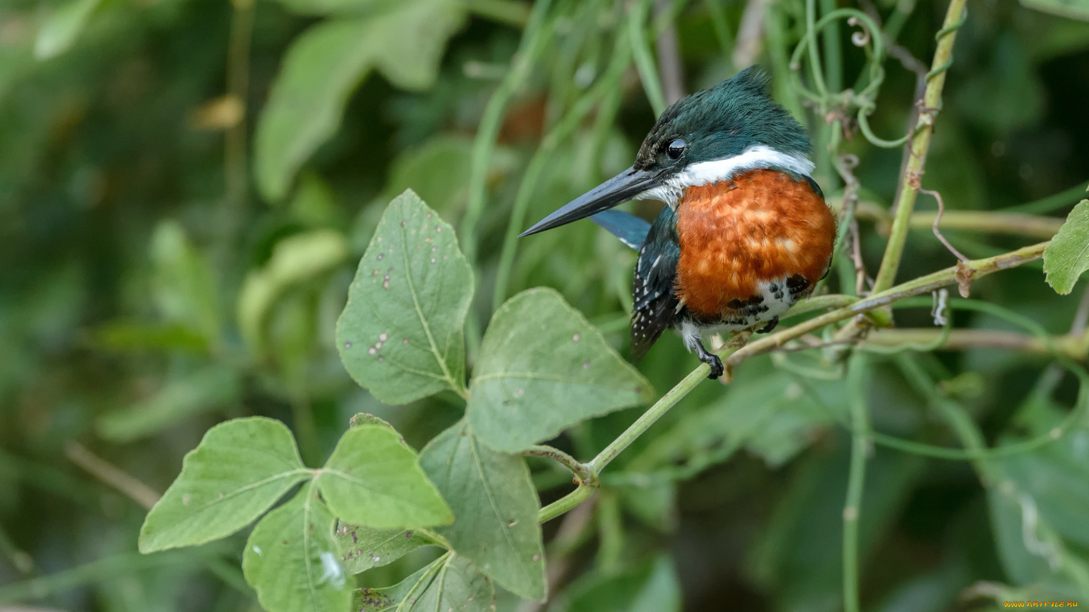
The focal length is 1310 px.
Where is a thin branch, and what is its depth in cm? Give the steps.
Pixel: (890, 297)
Edges: (723, 360), (1047, 245)
Apparent size = sqrt((1047 - 723)^2 + (360 - 245)^2) = 344 px
Physical size: about 9.5 cm
Depth = focal length * physical size / apparent size = 1310 * 9.5 / 344 = 36.2 cm
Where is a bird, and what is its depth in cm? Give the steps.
Pixel: (717, 217)
Edges: (684, 343), (758, 69)
Apparent size = sqrt((758 - 684)^2 + (343 - 69)^2) = 284 px
Physical size: about 9.2 cm
Depth = focal length * physical size / apparent size = 1310 * 9.2 / 284 = 42.4 cm
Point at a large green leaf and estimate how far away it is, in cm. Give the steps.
Pixel: (406, 306)
Edges: (397, 402), (417, 197)
Apparent size = sqrt((417 - 397)^2 + (402 - 197)^2) = 206 px
Physical size: about 5.3 cm
Depth = focal length * physical size / apparent size = 1310 * 5.3 / 206 = 33.7 cm
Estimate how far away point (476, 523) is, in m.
0.320
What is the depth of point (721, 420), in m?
0.617
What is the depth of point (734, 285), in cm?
41.2
